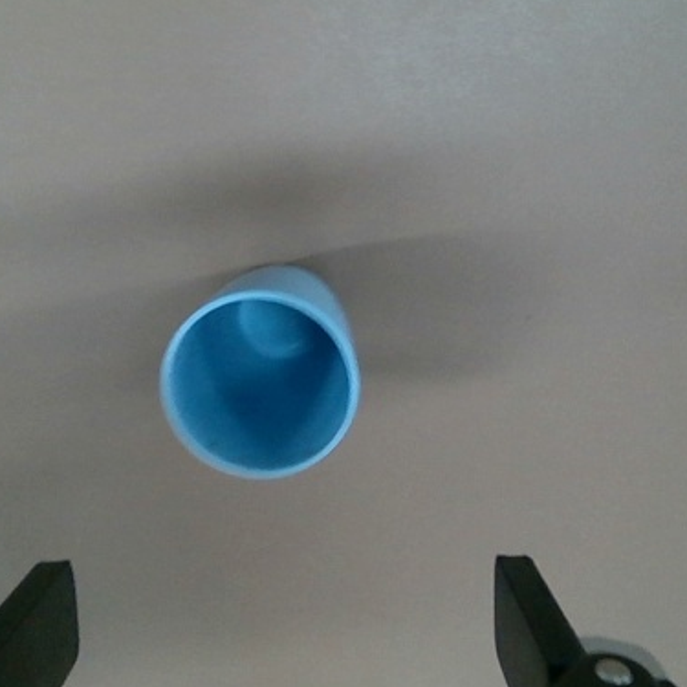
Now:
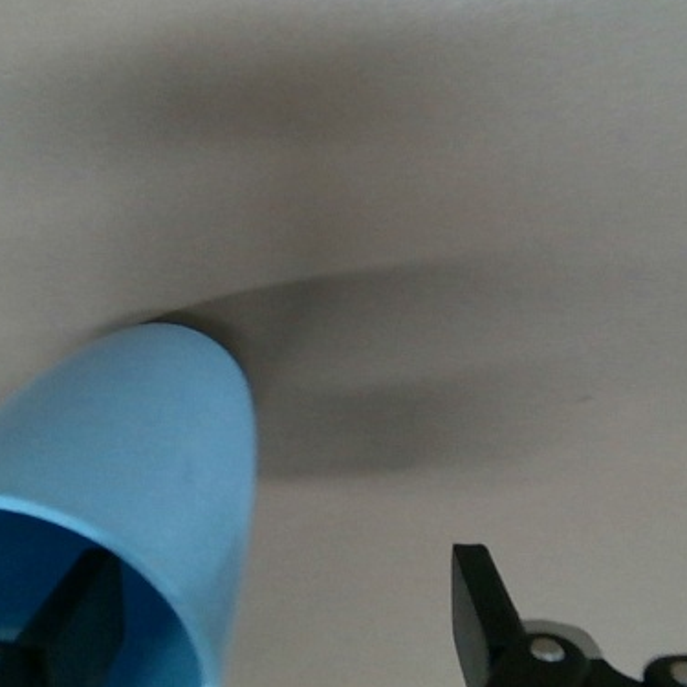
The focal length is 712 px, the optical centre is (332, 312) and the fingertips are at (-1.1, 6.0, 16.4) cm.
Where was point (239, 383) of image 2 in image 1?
[332, 297]
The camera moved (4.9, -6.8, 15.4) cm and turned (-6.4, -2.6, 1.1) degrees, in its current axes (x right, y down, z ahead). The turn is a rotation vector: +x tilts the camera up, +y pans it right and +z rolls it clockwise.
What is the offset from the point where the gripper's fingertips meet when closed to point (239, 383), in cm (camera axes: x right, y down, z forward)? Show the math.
Match in image 1: (332, 297)
Lens distortion: small
Without the rotation = (332, 297) rotated by (6.4, 2.6, -1.1) degrees = (363, 217)
Parallax in y = 217 - 383 = -166 px
Pixels from centre = 217 - 312 = -95 px
Depth = (focal length * move down - pixels from centre * move ahead) / parallax = (712 * (-6.8) - (-95) * 15.4) / (-166) = (-4841.6 - (-1463)) / (-166) = -3378.6 / (-166) = 20.4 cm
Right of the camera = (x - centre x) * depth / focal length = (239 - 332) * 20.4 / 712 = -2.7 cm
Down from the camera = (y - centre y) * depth / focal length = (383 - 312) * 20.4 / 712 = 2.0 cm
Offset = (right, down, depth) - fingertips = (-2.7, 2.0, 20.4) - (-1.1, 6.0, 16.4) = (-1.6, -4.0, 4.0) cm
Between the fingers? no
